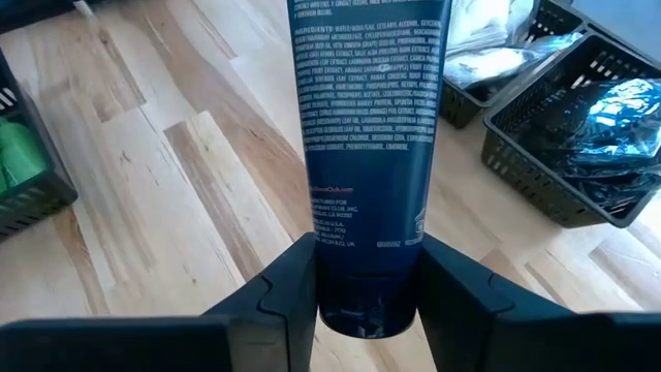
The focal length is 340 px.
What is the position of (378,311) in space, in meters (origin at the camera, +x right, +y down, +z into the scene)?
(0.011, 0.034, 0.090)

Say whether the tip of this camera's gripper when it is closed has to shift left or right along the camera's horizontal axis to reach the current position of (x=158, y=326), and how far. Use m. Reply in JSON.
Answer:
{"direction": "left", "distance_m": 0.029}

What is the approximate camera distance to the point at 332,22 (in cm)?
7.5

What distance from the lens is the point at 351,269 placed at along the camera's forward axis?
3.45 inches

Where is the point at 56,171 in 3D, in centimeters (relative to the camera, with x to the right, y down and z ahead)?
(-19.7, -1.1, 23.1)

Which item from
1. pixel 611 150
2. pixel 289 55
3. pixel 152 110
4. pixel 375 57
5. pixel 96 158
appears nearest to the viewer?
pixel 375 57

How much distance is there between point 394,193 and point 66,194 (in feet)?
0.922

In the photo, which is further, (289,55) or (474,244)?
(289,55)

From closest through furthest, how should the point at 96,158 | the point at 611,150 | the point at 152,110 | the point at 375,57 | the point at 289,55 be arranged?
the point at 375,57 → the point at 611,150 → the point at 96,158 → the point at 152,110 → the point at 289,55

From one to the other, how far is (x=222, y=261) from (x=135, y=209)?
0.087 metres

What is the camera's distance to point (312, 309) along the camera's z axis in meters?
0.086

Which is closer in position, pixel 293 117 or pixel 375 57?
pixel 375 57

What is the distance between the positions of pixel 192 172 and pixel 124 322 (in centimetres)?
27.0

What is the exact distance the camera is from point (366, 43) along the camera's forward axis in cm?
7.5

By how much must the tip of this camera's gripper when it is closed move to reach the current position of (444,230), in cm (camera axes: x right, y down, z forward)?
(7.4, 1.6, 15.3)

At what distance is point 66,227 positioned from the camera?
25.8 centimetres

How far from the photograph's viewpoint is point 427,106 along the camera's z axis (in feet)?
0.263

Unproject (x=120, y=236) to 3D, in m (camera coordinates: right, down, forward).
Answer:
(-0.168, 0.038, 0.257)

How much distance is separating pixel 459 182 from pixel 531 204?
0.198 feet

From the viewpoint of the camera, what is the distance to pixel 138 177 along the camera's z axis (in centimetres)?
28.0

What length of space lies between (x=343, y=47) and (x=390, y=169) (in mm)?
31

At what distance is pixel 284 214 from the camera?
26.7 centimetres

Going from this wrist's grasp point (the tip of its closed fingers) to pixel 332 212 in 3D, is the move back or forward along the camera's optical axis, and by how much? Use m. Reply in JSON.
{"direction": "back", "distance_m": 0.022}

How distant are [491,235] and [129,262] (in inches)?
10.89

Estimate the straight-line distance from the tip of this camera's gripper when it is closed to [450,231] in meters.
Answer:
0.173

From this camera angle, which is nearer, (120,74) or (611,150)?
(611,150)

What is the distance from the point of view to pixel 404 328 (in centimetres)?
9.5
